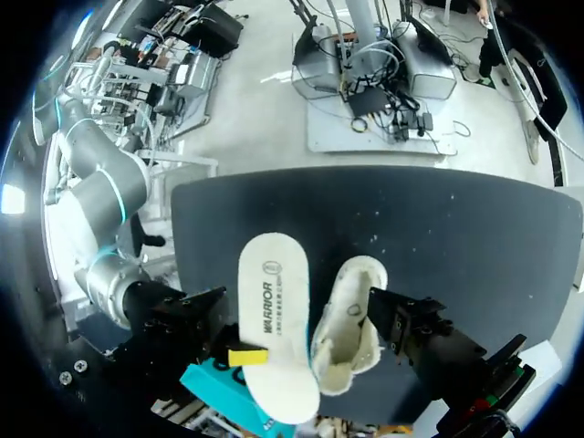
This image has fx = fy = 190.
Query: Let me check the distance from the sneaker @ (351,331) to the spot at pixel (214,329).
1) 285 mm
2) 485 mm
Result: 1) 285 mm
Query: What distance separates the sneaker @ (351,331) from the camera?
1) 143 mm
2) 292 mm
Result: 2) 292 mm
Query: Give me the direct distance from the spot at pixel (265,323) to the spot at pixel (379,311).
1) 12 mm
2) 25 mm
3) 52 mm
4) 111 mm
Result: 4) 111 mm
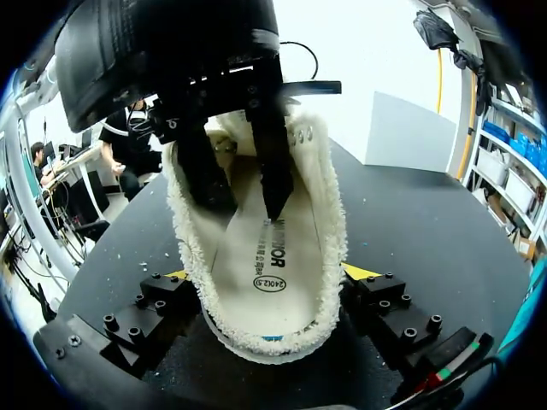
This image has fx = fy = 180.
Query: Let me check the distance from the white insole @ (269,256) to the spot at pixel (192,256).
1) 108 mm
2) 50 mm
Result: 2) 50 mm
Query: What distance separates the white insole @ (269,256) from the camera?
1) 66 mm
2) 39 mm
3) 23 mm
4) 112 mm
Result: 4) 112 mm
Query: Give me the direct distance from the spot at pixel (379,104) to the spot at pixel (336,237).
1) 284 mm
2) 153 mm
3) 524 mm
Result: 1) 284 mm
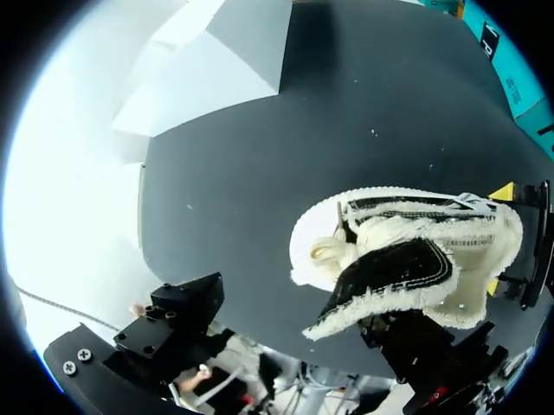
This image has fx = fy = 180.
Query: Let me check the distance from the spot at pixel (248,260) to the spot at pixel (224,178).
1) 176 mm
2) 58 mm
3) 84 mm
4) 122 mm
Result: 4) 122 mm
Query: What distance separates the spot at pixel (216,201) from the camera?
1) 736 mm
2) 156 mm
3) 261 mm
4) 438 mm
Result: 3) 261 mm
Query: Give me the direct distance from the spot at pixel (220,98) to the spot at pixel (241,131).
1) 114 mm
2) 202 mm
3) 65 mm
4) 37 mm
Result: 3) 65 mm
